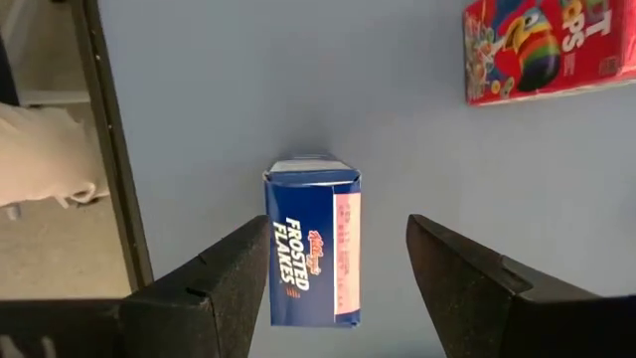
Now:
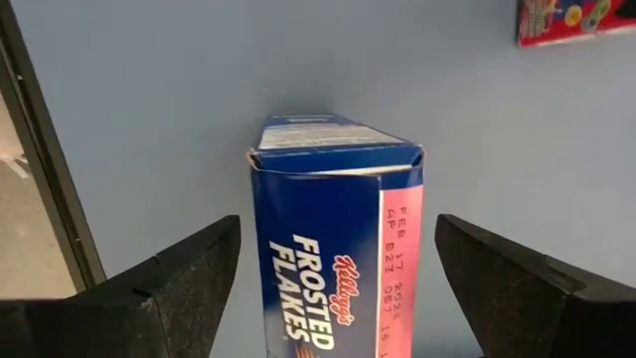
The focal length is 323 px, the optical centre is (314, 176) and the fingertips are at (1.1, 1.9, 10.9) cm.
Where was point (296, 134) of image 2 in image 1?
[295, 165]
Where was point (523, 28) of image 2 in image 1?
[469, 93]
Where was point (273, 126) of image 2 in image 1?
[283, 160]
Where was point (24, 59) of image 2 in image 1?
[115, 113]
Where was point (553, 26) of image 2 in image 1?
[485, 93]
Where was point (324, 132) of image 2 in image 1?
[312, 164]
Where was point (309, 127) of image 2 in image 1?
[305, 161]
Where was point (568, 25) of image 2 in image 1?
[493, 93]
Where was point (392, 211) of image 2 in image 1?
[341, 207]
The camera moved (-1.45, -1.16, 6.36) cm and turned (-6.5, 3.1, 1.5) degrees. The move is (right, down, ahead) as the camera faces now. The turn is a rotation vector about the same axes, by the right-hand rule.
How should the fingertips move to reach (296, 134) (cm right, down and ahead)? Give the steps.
Same point in image 1: (295, 165)
Lens distortion: small
Without the rotation = (295, 165) rotated by (6.5, -3.1, -1.5) degrees = (276, 129)
Disparity in x = 276 − 296 = -20 px
Pixels from centre = 276 − 314 = -38 px
Depth = (focal length × move right − pixels from centre × move ahead) / disparity = (323 × (-1.45) − (-38) × 6.36) / (-20) = (-468.35 − (-241.68)) / (-20) = -226.67 / (-20) = 11.3 cm
Right of the camera = (x − centre x) × depth / focal length = (296 − 314) × 11.3 / 323 = -0.6 cm
Down from the camera = (y − centre y) × depth / focal length = (134 − 176) × 11.3 / 323 = -1.5 cm
Offset = (right, down, depth) − fingertips = (-0.6, -1.5, 11.3) − (1.1, 1.9, 10.9) = (-1.7, -3.4, 0.4) cm
Between the fingers? no
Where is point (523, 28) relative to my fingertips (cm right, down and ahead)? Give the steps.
Same point in image 1: (469, 93)
Lens distortion: small
Without the rotation = (469, 93) rotated by (6.5, -3.1, -1.5) degrees = (451, 51)
Disparity in x = 451 − 523 = -72 px
Pixels from centre = 451 − 314 = 137 px
Depth = (focal length × move right − pixels from centre × move ahead) / disparity = (323 × (-1.45) − 137 × 6.36) / (-72) = (-468.35 − 871.32) / (-72) = -1339.67 / (-72) = 18.6 cm
Right of the camera ≈ 12.2 cm
Down from the camera ≈ -8.7 cm
Offset = (right, down, depth) − fingertips = (12.2, -8.7, 18.6) − (1.1, 1.9, 10.9) = (11.1, -10.6, 7.7) cm
Between the fingers? no
